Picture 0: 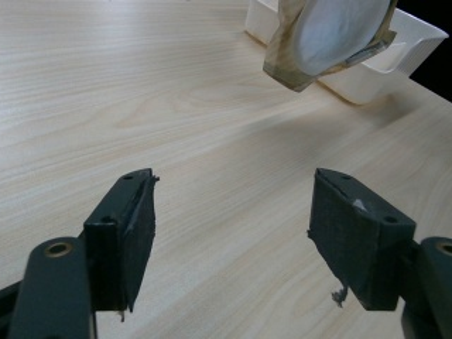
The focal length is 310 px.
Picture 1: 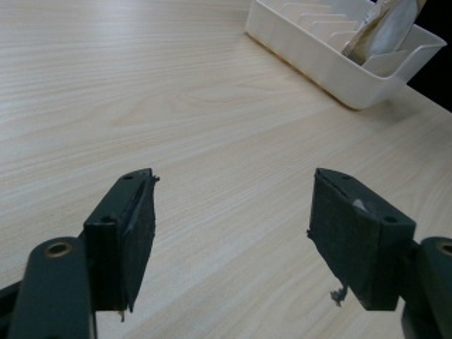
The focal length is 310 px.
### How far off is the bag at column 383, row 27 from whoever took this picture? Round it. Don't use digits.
fifteen inches

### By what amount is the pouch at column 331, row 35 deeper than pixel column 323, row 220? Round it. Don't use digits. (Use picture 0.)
six inches

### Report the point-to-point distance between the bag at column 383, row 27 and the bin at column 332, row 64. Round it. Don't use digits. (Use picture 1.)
three inches

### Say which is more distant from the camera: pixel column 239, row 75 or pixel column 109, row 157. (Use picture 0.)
pixel column 239, row 75

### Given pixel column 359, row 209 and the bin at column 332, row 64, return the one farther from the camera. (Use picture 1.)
the bin at column 332, row 64

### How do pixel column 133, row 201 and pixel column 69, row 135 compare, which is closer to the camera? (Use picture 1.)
pixel column 133, row 201

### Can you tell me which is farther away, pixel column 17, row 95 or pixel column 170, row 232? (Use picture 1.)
pixel column 17, row 95

